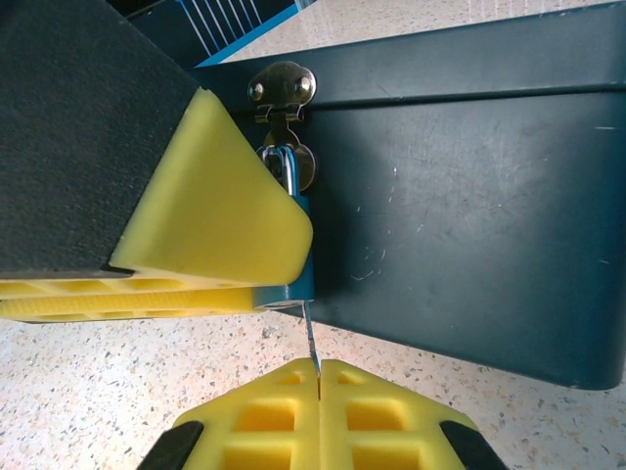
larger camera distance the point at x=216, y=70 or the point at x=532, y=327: The point at x=216, y=70.
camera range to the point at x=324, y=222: 10.4 centimeters.
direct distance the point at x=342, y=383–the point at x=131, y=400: 18.9 centimeters.
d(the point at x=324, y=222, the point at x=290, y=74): 4.0 centimeters.
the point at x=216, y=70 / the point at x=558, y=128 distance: 9.1 centimeters.
